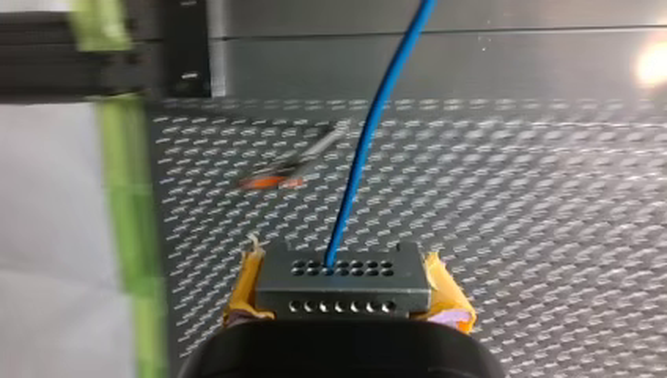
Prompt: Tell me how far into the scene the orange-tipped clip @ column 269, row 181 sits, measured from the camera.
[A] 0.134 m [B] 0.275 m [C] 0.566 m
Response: [B]

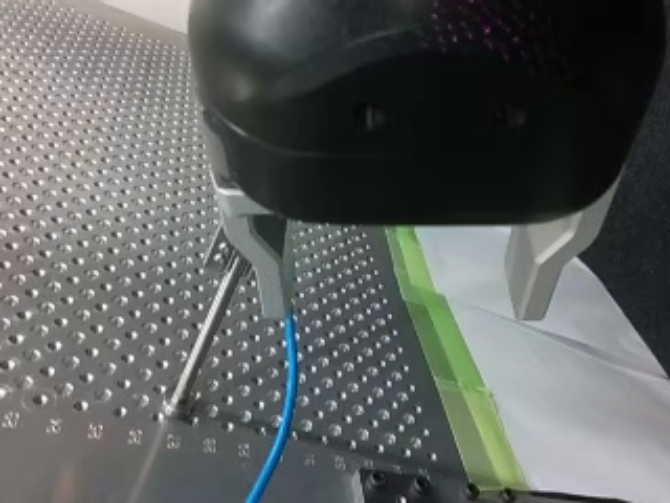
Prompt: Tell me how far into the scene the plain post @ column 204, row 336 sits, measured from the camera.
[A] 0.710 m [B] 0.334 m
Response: [B]

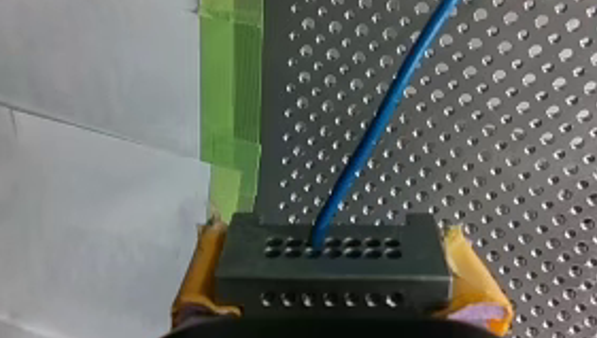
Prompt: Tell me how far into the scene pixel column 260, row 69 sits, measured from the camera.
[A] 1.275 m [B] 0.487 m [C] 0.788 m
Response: [B]

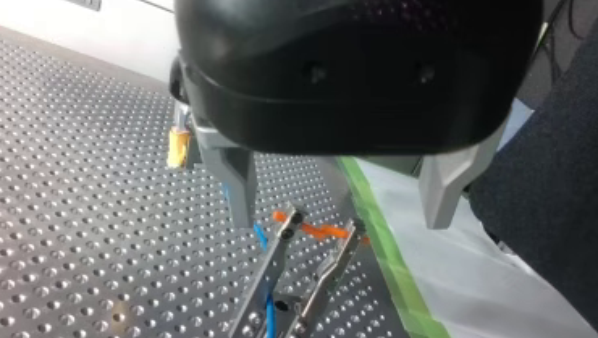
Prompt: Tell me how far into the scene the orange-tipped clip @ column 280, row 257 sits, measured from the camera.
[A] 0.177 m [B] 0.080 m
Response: [A]

